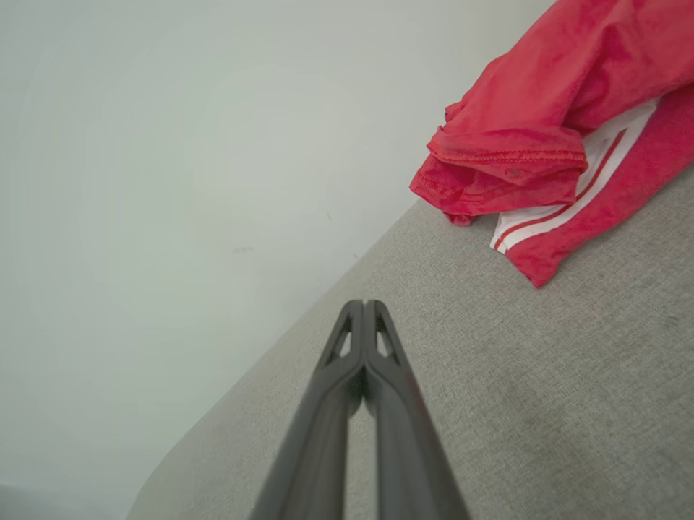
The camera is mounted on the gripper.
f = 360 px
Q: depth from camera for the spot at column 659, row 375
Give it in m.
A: 0.123
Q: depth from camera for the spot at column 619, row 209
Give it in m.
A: 0.162
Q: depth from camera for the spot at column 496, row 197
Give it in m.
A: 0.194
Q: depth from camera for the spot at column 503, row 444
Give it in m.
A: 0.158
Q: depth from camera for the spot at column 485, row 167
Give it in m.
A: 0.172
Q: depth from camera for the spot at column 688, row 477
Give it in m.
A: 0.102
